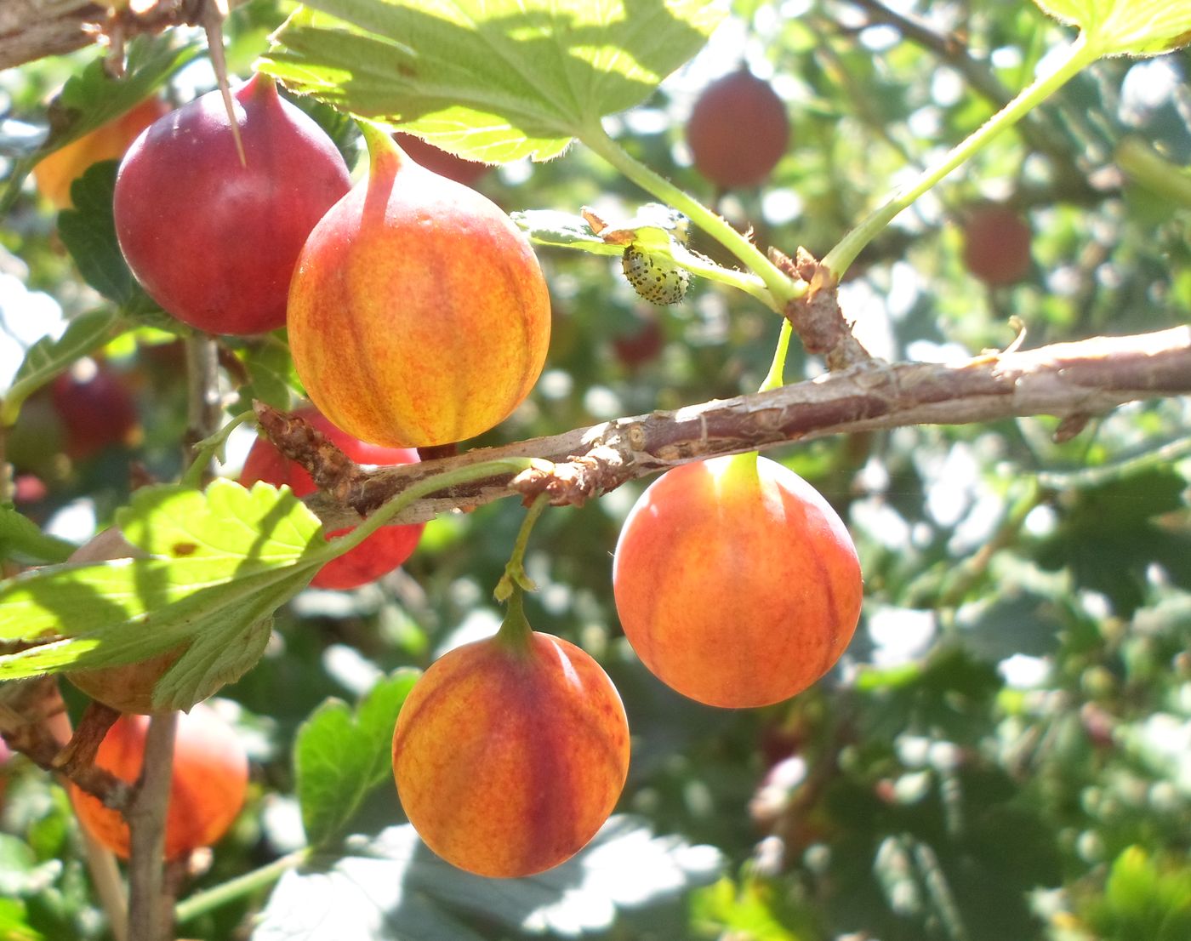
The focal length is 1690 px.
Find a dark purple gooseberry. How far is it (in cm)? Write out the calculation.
Pixel: (226, 206)
Endpoints: (176, 316), (276, 89)
Size in the image = sqrt((276 - 176)^2 + (316 - 89)^2) = 248 px
Actual size: about 1.9 cm
Depth = focal length * actual size / size in the image = 1690 * 1.9 / 248 = 12.9 cm
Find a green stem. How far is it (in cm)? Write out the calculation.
Pixel: (959, 156)
Endpoints: (825, 265), (1090, 49)
Size in the image = sqrt((1090 - 825)^2 + (265 - 49)^2) = 342 px
Actual size: about 2.6 cm
Depth = focal length * actual size / size in the image = 1690 * 2.6 / 342 = 12.8 cm
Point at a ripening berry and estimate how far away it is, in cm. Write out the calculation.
Pixel: (188, 789)
Endpoints: (76, 810), (246, 760)
Size in the image = sqrt((246 - 76)^2 + (810 - 760)^2) = 177 px
Actual size: about 1.7 cm
Depth = focal length * actual size / size in the image = 1690 * 1.7 / 177 = 16.2 cm
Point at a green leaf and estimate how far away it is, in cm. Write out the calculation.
Pixel: (347, 755)
Endpoints: (306, 837), (398, 670)
Size in the image = sqrt((398 - 306)^2 + (837 - 670)^2) = 191 px
Actual size: about 1.9 cm
Depth = focal length * actual size / size in the image = 1690 * 1.9 / 191 = 16.8 cm
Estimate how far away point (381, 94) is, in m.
0.125
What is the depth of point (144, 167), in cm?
12.9
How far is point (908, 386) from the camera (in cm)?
12.3
